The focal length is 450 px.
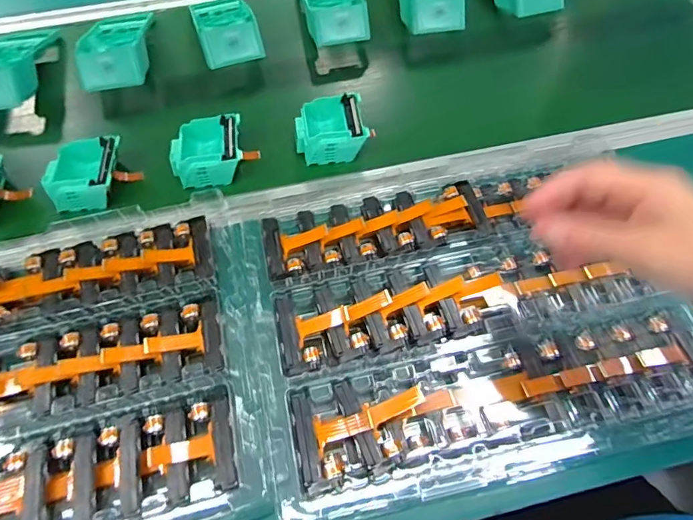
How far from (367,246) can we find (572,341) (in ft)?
0.626

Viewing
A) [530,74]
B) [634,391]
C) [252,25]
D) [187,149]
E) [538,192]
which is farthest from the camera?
[530,74]

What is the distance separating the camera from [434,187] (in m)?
0.448

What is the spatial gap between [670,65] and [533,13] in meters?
0.377

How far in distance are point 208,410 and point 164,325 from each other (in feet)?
0.269

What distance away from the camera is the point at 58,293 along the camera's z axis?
390mm

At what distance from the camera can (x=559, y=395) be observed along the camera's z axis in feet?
1.212

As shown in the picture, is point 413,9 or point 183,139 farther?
point 413,9

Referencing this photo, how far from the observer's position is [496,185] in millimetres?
466

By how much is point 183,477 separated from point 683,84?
1.018 metres

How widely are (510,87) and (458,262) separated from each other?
36.84 inches

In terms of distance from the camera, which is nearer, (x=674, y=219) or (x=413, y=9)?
(x=674, y=219)

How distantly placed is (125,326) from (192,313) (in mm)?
57

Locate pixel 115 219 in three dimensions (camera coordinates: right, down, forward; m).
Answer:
(-0.226, -0.040, 0.427)

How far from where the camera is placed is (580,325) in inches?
15.52

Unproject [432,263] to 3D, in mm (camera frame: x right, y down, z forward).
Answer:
(76, 2, 403)

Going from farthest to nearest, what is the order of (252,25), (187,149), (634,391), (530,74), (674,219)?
(530,74)
(252,25)
(187,149)
(634,391)
(674,219)

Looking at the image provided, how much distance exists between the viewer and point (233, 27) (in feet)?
1.876

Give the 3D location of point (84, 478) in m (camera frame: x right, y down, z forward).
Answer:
(-0.187, 0.154, 0.322)

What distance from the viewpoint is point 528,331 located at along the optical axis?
1.285 ft

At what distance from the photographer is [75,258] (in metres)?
0.402

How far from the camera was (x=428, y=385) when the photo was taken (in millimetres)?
371

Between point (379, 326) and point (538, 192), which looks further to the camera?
point (379, 326)
